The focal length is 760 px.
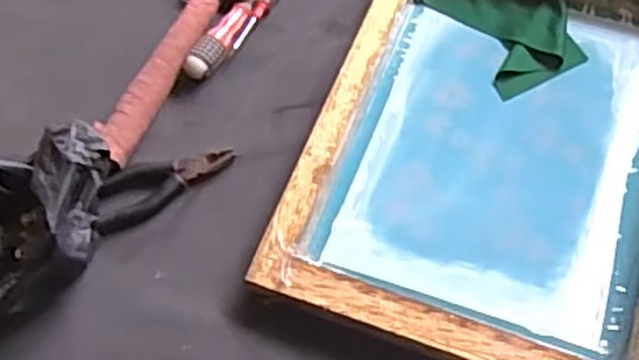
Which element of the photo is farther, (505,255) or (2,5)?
(2,5)

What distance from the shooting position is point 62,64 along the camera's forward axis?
34.54 inches

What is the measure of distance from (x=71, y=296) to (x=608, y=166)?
0.53 meters

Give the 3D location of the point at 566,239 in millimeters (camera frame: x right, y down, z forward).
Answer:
(237, 57, 724)

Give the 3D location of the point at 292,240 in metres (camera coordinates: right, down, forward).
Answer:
(-0.024, 0.055, 0.717)

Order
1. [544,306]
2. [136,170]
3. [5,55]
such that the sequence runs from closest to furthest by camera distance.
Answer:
[544,306]
[136,170]
[5,55]

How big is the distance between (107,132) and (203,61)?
0.12 m

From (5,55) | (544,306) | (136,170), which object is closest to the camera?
(544,306)

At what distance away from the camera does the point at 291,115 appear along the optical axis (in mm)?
806

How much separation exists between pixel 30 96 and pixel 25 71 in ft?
0.10

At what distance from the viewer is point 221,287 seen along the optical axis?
2.437ft

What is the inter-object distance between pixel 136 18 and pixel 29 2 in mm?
123

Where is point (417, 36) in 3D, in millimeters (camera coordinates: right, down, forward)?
(110, -161, 841)

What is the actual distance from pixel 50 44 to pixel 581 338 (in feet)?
2.13

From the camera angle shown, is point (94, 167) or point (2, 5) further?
point (2, 5)

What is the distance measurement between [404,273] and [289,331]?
11.8 centimetres

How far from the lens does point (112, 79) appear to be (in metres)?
0.88

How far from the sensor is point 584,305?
0.69m

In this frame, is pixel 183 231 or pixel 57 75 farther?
pixel 57 75

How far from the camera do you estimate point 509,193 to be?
751mm

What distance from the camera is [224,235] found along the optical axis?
0.76m

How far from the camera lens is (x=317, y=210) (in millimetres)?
752

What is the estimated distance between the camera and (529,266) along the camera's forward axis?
718 millimetres
